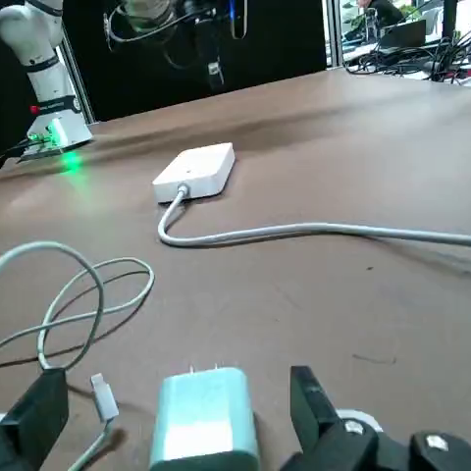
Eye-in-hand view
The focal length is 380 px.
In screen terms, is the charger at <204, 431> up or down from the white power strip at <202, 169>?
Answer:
down
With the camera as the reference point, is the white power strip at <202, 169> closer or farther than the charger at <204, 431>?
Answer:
farther
